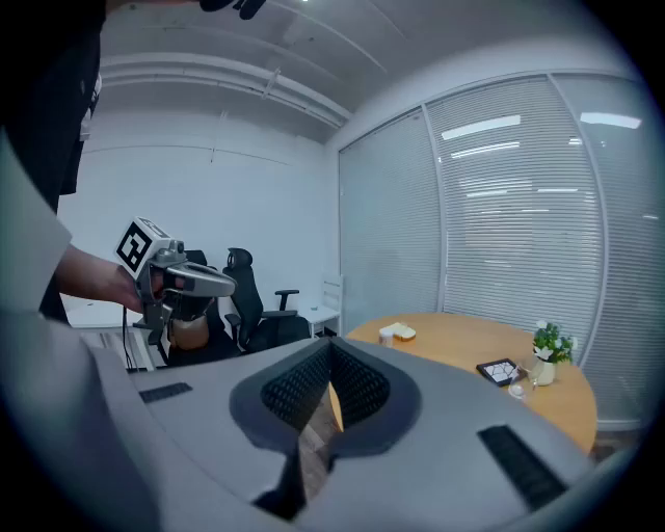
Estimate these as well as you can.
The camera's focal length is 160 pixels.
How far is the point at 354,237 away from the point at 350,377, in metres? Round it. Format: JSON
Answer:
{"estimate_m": 1.6}
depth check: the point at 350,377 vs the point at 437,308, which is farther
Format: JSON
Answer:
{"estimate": "point at 437,308"}
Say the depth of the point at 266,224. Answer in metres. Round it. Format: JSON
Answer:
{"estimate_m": 1.5}
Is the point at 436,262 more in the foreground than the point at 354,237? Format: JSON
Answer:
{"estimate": true}
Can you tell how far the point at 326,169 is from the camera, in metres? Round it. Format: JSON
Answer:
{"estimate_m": 1.9}
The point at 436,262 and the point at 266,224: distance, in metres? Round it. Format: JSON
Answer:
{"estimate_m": 1.6}
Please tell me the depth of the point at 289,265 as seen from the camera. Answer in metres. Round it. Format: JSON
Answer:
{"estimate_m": 1.7}
